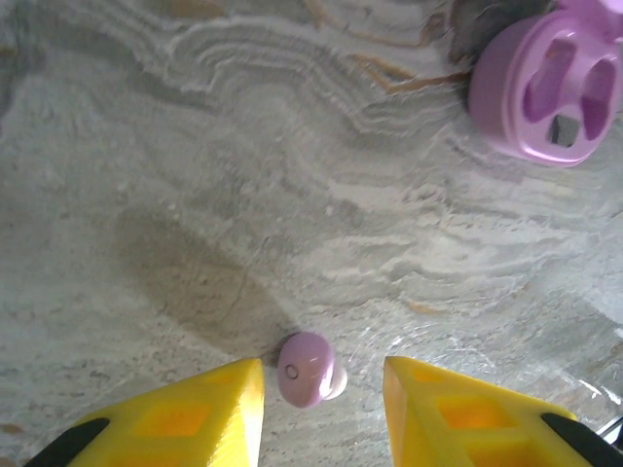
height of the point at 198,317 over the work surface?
0.0 inches.
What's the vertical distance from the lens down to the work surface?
3.4 inches.
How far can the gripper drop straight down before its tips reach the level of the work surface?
0.9 inches.
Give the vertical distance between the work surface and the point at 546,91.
0.6 inches.
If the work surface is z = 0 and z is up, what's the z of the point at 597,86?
0.6 inches.
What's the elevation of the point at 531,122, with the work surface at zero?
0.7 inches.
